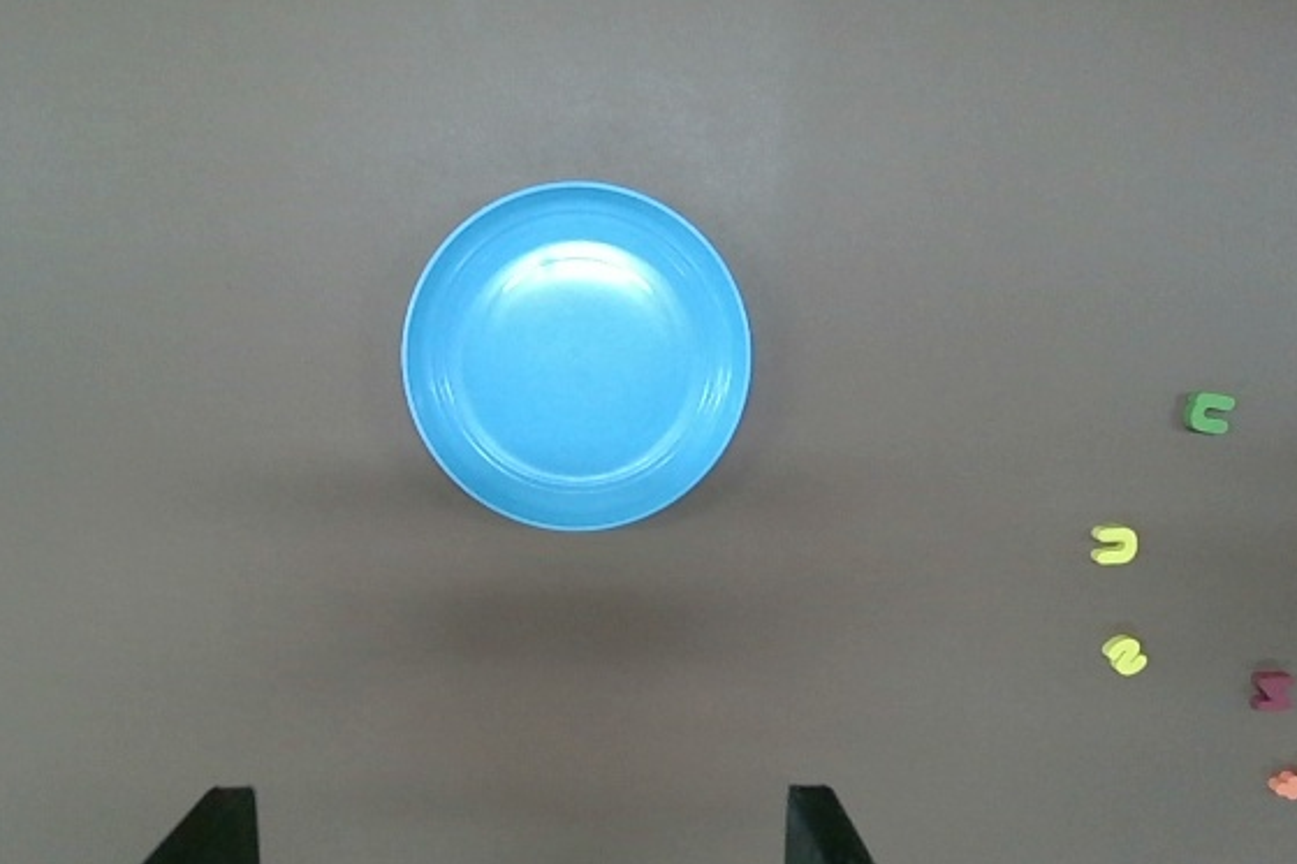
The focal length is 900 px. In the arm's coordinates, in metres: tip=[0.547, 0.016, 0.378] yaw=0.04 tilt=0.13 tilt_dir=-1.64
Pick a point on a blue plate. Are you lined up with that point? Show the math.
Blue plate: at (577, 330)
Where the gripper would land: (573, 432)
Offset right in the image ≈ 0.004 m
Offset up in the image ≈ 0.060 m
Image right, in the arm's axes = (cos(yaw), sin(yaw)) = (cos(0.04), sin(0.04)) = (0.999, 0.040)
Image up, in the arm's axes = (-sin(yaw), cos(yaw)) = (-0.040, 0.999)
Move = offset right × image right + offset up × image up = 0.004 × (0.999, 0.040) + 0.060 × (-0.040, 0.999) = (0.002, 0.060) m
Target = tip + move = (0.547, 0.016) + (0.002, 0.060) = (0.549, 0.076) m
Distance to move = √(0.002² + 0.060²) = 0.060 m
Lined up (within 0.02 m)? 0.060 ≥ 0.02, so no
